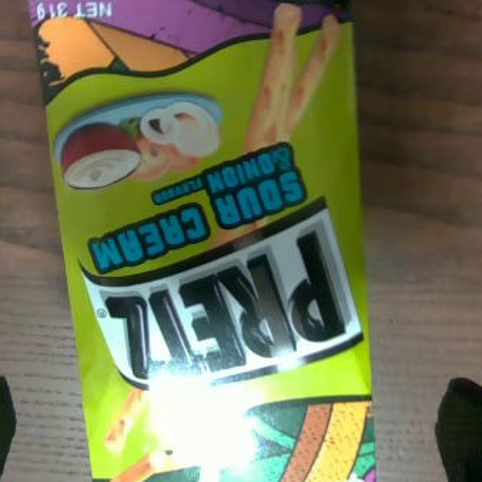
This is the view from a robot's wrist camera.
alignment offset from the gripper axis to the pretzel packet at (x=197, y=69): left 0.5 centimetres, up 6.1 centimetres
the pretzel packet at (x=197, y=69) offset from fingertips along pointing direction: 4.0 centimetres
